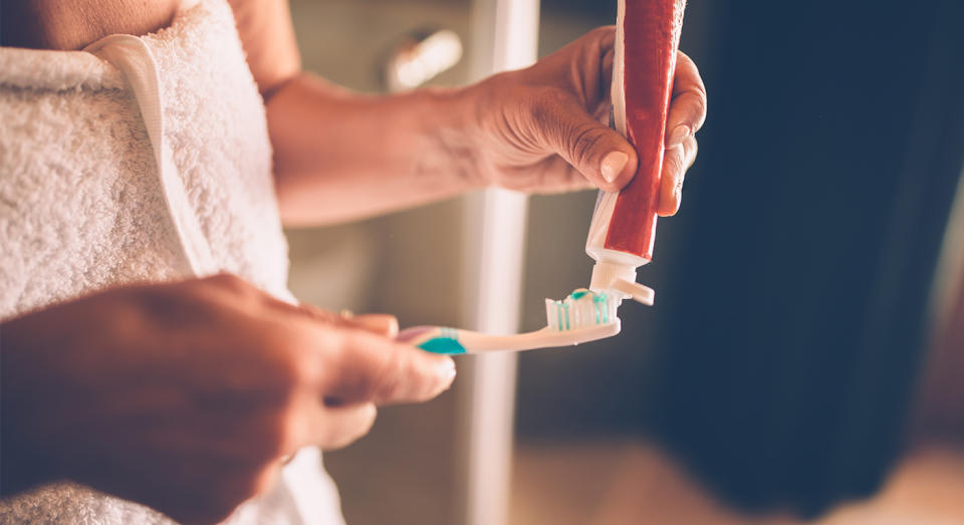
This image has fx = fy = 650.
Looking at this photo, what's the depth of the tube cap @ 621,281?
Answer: 26.8 cm
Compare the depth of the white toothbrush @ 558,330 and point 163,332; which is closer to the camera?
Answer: Point 163,332
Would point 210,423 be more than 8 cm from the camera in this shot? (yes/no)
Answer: Yes
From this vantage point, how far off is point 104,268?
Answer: 26.0 cm
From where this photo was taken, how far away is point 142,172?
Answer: 26.4 cm
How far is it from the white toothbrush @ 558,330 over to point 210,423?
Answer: 14.4 cm
